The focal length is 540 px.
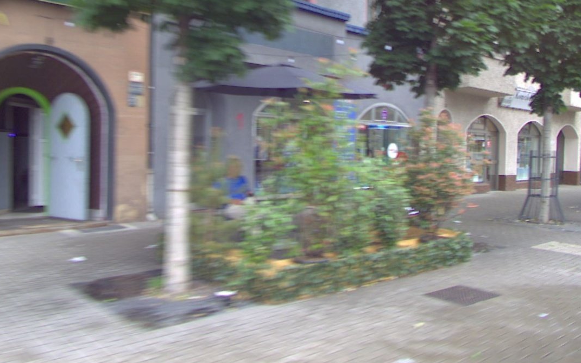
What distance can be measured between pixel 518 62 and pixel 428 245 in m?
6.02

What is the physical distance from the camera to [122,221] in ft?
29.7

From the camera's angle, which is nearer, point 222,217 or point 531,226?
point 222,217

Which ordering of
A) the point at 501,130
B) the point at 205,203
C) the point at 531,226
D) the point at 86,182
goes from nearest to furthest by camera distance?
the point at 205,203, the point at 86,182, the point at 531,226, the point at 501,130

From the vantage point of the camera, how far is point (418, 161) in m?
6.78

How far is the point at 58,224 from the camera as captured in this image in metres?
8.40

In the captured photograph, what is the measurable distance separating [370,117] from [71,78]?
298 inches

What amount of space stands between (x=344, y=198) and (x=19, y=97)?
728 cm

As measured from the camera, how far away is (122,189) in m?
9.14

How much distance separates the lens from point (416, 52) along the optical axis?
8426 millimetres

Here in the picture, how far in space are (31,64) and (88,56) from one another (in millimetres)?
899

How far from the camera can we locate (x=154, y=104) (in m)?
9.49

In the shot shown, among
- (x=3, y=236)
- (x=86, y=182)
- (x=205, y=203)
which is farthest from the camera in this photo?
(x=86, y=182)

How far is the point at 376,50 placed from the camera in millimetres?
8355

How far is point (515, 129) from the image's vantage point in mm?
19456

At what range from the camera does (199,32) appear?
497 cm

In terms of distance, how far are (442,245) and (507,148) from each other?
13.9m

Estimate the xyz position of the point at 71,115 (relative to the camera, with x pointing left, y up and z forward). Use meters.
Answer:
(3.65, 1.05, 8.74)

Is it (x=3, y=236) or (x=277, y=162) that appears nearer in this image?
(x=277, y=162)

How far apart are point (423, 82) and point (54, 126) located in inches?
248

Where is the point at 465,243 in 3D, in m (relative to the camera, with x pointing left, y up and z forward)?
(-2.28, -0.78, 7.27)

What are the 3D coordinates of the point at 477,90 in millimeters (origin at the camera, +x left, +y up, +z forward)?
(-5866, 2778, 17352)

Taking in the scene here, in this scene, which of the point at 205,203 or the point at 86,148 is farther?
the point at 86,148
